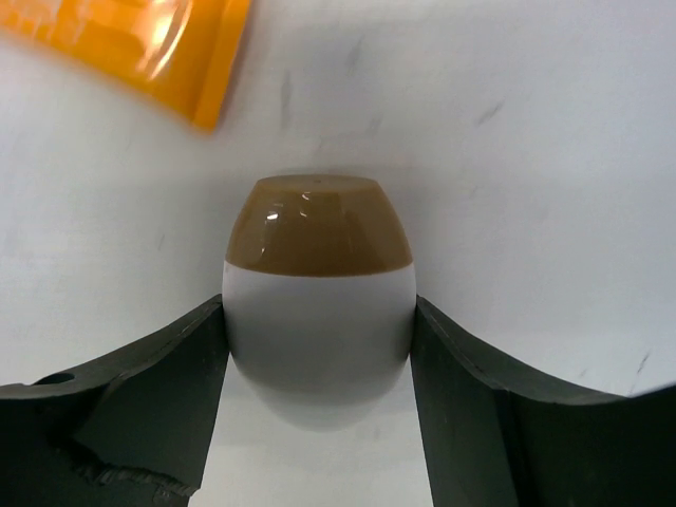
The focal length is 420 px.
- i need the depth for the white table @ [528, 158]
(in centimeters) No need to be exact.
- About 13 centimeters
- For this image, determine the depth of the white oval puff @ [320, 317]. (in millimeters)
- About 114 millimeters
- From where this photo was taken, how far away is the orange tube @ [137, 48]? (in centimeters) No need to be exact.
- About 11 centimeters
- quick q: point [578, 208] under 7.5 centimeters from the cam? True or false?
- False
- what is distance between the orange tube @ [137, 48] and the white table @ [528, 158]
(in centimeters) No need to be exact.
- About 12 centimeters
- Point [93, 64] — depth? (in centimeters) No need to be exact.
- About 11 centimeters
